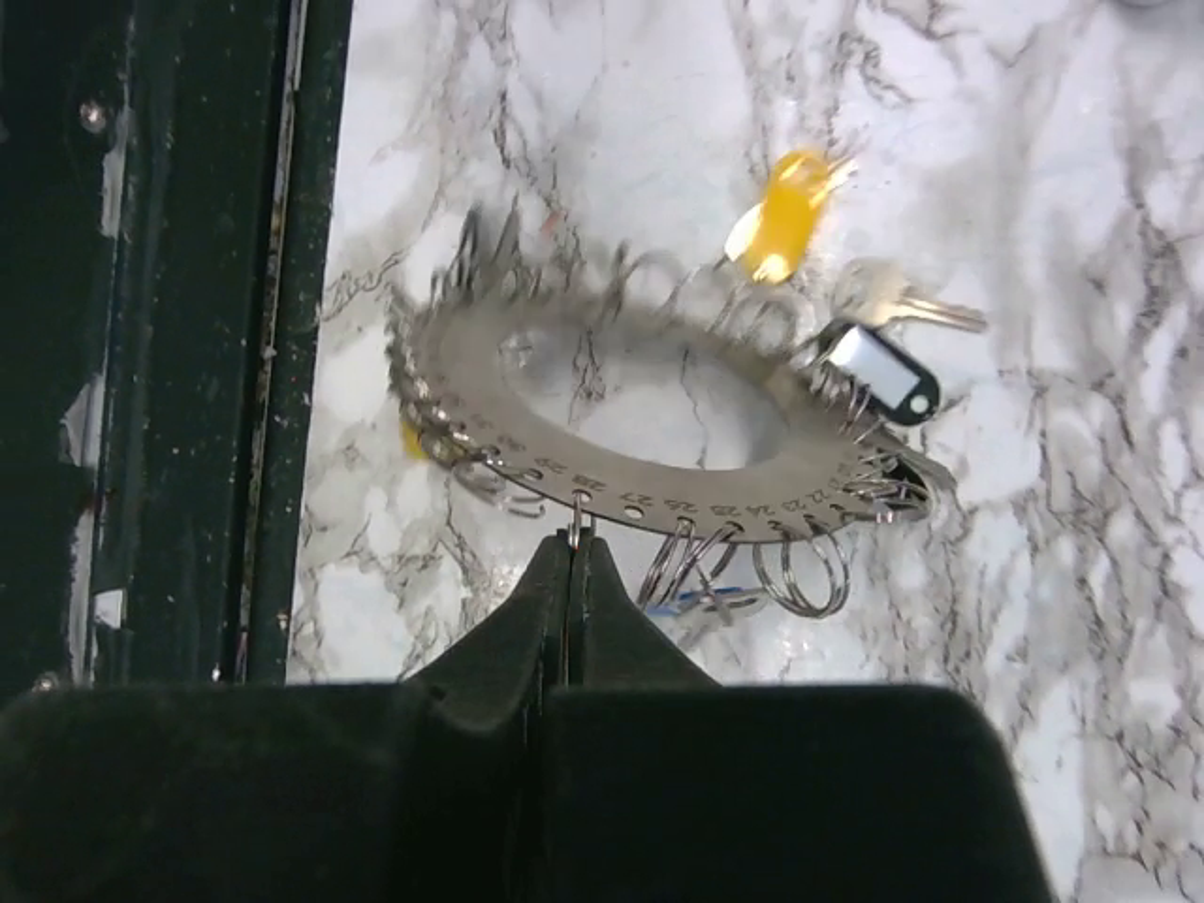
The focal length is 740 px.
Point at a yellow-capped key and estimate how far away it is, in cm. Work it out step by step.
Location: (772, 236)
Opposite edges: (749, 275), (822, 157)
Size in pixels = √((822 - 749)² + (275 - 157)²) = 139 px
True size ≈ 5.0 cm
Depth = focal length × true size / size in pixels = 740 × 5.0 / 139 = 26.6 cm
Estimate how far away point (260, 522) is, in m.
0.301
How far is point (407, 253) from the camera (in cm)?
28.9
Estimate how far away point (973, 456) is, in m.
0.259
